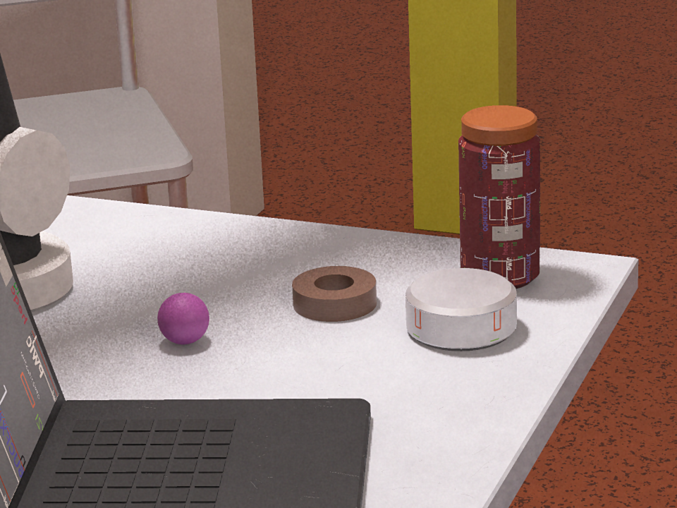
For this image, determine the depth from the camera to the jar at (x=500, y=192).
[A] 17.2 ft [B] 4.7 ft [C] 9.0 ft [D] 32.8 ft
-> [B] 4.7 ft
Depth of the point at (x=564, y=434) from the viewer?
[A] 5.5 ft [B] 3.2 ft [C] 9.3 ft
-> [C] 9.3 ft
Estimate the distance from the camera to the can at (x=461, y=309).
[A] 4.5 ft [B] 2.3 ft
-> [A] 4.5 ft
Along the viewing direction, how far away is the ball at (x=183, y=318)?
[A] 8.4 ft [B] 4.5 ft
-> [B] 4.5 ft
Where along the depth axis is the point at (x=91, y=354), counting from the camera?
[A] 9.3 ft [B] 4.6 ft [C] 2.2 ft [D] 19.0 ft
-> [B] 4.6 ft
